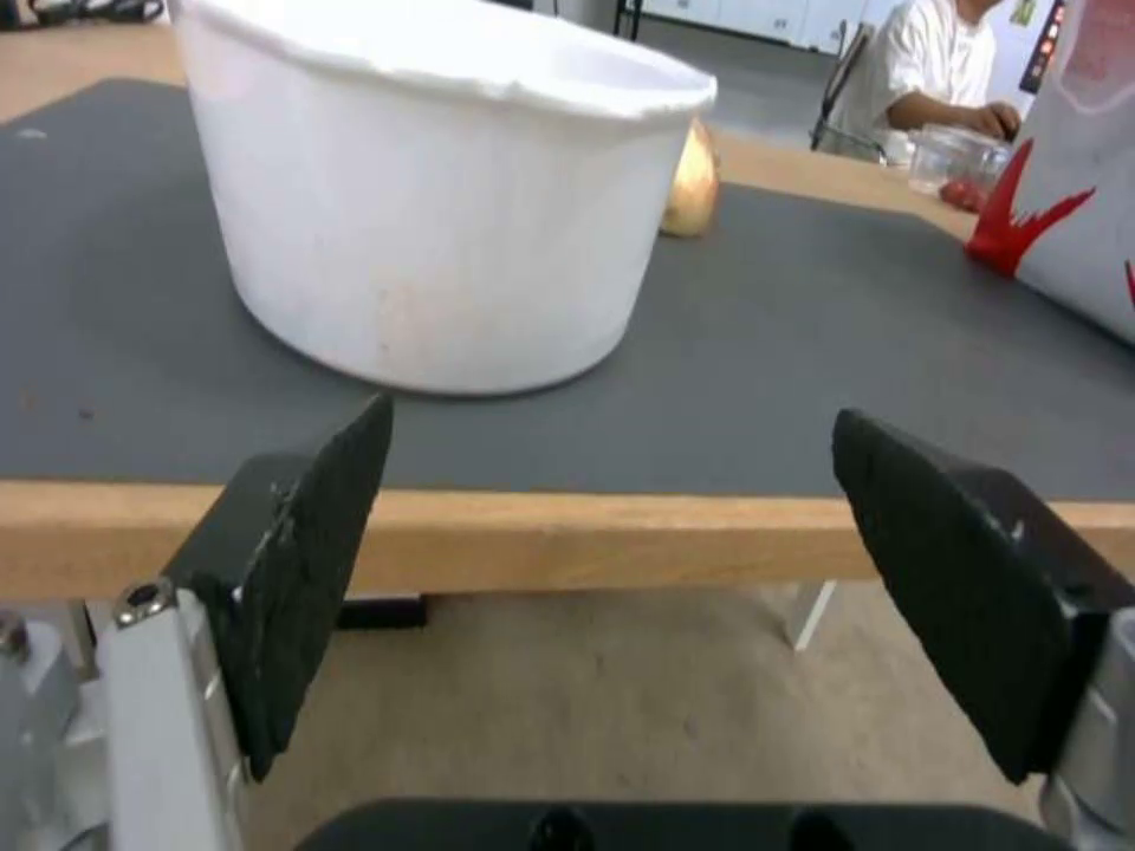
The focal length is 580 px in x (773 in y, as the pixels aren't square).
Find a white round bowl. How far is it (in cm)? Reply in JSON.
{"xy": [426, 202], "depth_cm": 18.6}
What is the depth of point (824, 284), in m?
0.42
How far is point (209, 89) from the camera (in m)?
0.20
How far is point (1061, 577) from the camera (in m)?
0.08
